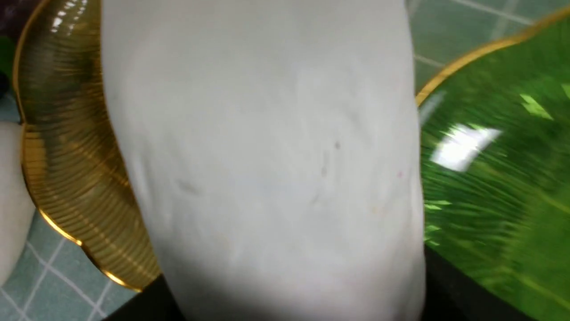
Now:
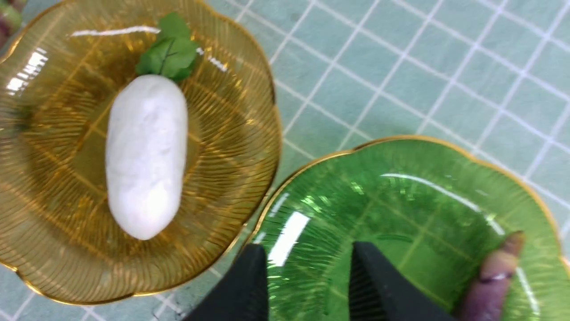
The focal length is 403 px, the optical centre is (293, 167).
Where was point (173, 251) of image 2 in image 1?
hidden
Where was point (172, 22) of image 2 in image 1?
out of view
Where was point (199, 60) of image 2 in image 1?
out of view
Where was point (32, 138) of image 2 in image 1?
[94, 89]
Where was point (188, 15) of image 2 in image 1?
out of view
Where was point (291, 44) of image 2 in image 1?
out of view
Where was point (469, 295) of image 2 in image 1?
out of view
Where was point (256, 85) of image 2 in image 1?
out of view
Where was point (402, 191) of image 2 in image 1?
out of view
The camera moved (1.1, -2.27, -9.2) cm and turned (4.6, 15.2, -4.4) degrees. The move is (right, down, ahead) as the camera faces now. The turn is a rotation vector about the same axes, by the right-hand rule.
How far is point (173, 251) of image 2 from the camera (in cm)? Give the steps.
Same point in image 1: hidden, so can't triangulate
Estimated depth ≈ 32.0 cm
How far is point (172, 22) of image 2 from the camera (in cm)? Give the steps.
Same point in image 1: out of view, so can't triangulate
Estimated depth ≈ 32.3 cm
